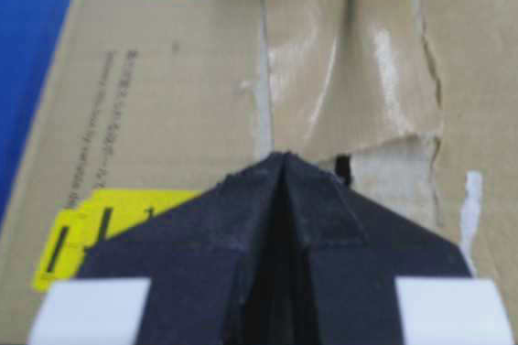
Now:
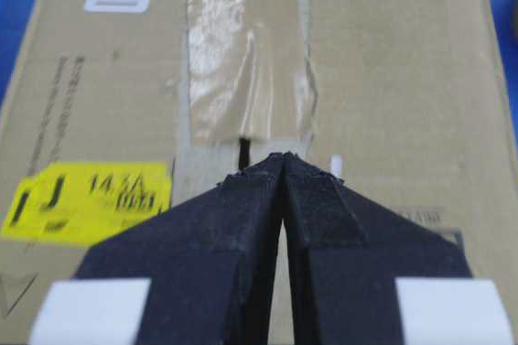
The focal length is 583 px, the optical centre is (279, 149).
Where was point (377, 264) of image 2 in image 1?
on the gripper
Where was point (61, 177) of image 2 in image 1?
moved
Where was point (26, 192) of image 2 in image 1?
moved
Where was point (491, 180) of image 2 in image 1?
out of view
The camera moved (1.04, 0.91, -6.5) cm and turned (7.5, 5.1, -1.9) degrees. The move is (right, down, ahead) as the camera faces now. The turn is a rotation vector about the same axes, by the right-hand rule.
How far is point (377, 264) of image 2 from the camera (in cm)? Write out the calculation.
Match in image 1: it moves with the camera, so can't triangulate
Depth ≈ 7.1 cm
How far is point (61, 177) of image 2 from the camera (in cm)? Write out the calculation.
Match in image 1: it moved, so can't triangulate
Depth ≈ 21.0 cm
